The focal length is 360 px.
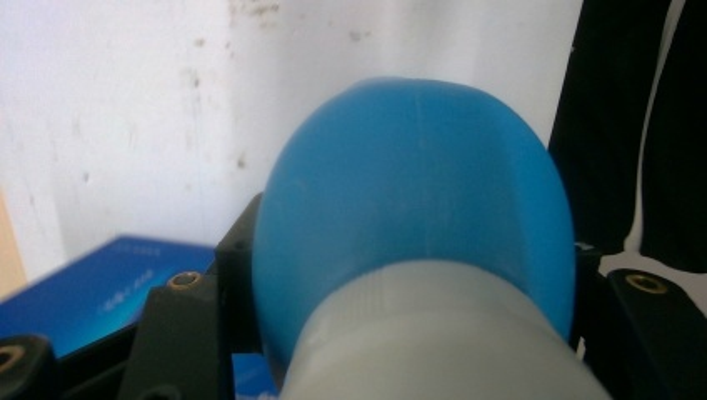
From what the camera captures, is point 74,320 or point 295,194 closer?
point 295,194

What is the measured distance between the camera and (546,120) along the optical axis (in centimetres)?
28.4

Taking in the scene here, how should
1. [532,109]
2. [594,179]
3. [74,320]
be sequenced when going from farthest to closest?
[594,179], [532,109], [74,320]

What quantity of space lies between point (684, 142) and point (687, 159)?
0.053 ft

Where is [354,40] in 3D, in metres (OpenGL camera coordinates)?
(0.002, 0.123, -0.279)

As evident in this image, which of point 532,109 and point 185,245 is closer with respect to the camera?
point 532,109

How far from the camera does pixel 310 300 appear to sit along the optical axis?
0.077 meters

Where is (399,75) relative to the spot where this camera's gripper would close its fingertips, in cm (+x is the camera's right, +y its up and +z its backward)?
(2.7, 10.4, -17.1)

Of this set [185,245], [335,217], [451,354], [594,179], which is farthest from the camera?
[594,179]

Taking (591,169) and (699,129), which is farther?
(591,169)

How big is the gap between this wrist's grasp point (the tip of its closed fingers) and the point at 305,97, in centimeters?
21.0

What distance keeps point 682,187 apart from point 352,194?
406 millimetres

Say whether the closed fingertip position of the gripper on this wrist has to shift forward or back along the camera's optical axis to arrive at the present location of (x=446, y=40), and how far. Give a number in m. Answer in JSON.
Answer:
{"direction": "forward", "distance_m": 0.160}

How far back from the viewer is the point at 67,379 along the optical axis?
2.73 inches

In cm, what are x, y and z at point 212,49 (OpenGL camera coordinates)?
(-11.3, 12.2, -29.0)

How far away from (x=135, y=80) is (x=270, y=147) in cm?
12.7

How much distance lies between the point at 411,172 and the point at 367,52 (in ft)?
0.753

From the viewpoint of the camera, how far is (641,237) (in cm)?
38.1

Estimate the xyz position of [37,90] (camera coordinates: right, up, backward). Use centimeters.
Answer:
(-27.7, 9.6, -31.6)

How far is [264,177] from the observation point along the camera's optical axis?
322 mm

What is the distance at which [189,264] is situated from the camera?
0.317m

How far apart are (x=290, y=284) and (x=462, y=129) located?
0.052 m

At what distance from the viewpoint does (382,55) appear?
0.918 feet

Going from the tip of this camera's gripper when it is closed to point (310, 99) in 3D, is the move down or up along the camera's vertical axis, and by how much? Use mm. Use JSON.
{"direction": "up", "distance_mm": 89}

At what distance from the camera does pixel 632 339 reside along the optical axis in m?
0.066

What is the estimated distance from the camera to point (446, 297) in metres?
0.060
